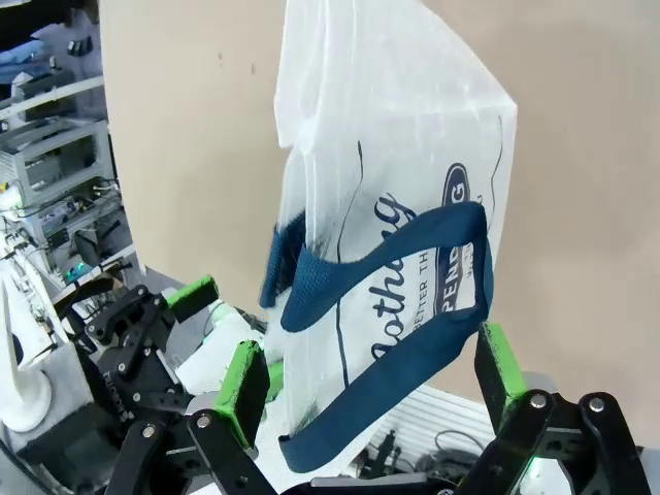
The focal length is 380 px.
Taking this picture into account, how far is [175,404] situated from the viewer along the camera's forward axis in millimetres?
185

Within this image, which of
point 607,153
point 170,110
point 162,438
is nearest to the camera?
point 162,438

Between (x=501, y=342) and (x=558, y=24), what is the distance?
306 millimetres

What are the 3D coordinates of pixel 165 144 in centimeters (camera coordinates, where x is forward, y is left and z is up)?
(57.8, 26.8, 19.1)

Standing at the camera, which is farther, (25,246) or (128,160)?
(25,246)

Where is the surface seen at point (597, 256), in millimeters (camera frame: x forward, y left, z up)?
(310, -276, 2)

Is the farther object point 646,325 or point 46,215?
point 46,215

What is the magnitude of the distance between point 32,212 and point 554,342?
7.867 ft

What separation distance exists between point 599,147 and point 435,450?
771mm

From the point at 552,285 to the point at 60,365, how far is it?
426 millimetres

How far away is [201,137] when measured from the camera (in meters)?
0.529

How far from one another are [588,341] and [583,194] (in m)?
0.172

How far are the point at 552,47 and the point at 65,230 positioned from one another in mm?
2548

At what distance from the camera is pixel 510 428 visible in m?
0.080

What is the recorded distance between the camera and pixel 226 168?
0.527 metres

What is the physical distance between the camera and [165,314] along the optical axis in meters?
0.240

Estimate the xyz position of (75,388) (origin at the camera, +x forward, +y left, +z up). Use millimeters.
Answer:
(143, 117, -61)

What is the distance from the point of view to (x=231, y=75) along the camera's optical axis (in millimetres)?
454

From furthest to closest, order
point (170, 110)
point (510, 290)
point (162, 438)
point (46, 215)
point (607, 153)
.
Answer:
point (46, 215)
point (170, 110)
point (510, 290)
point (607, 153)
point (162, 438)

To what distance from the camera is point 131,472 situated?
0.075 metres

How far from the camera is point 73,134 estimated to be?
173.4 centimetres

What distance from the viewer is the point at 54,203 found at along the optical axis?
72.58 inches
